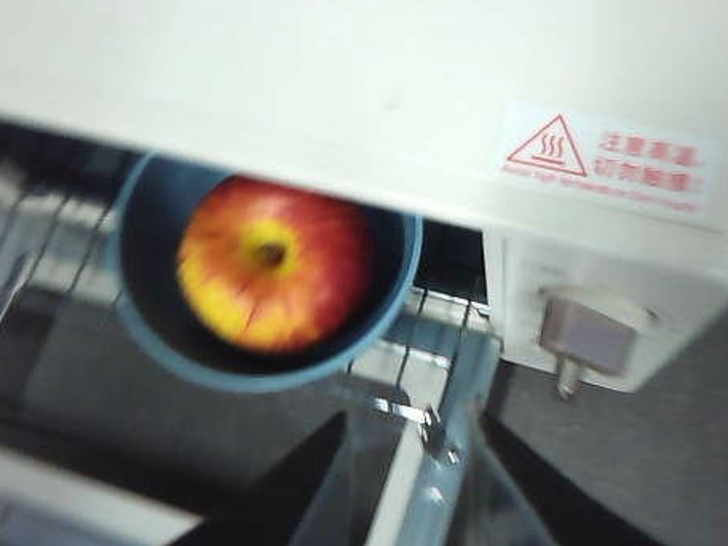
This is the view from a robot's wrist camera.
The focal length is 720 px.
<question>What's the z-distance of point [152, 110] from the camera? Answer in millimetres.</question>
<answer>Roughly 211 millimetres.</answer>
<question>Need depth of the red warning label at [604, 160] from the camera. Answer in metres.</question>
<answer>Roughly 0.182 metres.</answer>
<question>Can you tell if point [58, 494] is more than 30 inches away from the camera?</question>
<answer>No.</answer>
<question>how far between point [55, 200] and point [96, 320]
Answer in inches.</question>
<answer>Roughly 2.8 inches.</answer>
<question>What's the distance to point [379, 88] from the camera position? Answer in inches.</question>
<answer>Roughly 7.9 inches.</answer>
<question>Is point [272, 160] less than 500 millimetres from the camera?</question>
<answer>Yes.</answer>
